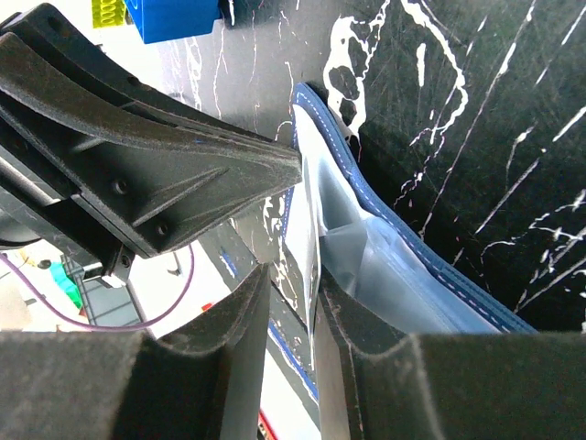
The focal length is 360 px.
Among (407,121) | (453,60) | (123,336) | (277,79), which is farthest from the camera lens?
(277,79)

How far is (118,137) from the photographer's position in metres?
0.13

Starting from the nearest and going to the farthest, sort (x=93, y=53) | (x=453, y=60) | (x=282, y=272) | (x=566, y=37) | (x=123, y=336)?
1. (x=123, y=336)
2. (x=566, y=37)
3. (x=453, y=60)
4. (x=93, y=53)
5. (x=282, y=272)

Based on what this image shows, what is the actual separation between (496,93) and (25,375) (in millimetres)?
103

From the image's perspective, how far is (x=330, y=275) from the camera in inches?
5.02

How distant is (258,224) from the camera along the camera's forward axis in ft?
0.87

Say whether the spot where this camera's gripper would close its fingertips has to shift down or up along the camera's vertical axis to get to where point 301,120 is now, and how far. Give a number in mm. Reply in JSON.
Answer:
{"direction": "up", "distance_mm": 65}

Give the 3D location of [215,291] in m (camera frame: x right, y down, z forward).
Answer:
(-0.115, 0.099, 0.529)

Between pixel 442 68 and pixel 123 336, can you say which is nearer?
pixel 123 336

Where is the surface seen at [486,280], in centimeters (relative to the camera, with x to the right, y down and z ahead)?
(6.0, 1.8, 11.1)

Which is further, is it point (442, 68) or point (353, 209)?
point (353, 209)

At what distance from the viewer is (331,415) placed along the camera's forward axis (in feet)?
0.26

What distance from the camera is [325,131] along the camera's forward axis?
143 millimetres

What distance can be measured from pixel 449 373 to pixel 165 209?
0.16 meters

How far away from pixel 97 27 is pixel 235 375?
0.41m

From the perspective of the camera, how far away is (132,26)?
1.180ft

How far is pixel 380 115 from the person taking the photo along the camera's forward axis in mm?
123

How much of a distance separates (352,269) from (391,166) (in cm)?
4.0

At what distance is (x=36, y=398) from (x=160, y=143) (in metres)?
0.12

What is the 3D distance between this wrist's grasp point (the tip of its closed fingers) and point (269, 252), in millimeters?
122

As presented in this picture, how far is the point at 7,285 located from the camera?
3.103 feet

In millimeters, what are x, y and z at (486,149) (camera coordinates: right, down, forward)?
(52, -20, 95)

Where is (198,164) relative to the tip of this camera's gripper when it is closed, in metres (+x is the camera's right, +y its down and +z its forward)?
(-0.039, -0.045, 0.005)

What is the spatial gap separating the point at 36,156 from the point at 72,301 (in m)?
2.86

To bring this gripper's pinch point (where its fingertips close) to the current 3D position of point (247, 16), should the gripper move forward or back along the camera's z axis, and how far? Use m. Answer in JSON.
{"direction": "forward", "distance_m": 0.021}

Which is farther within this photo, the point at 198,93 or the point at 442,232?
the point at 198,93

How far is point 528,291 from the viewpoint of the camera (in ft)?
0.33
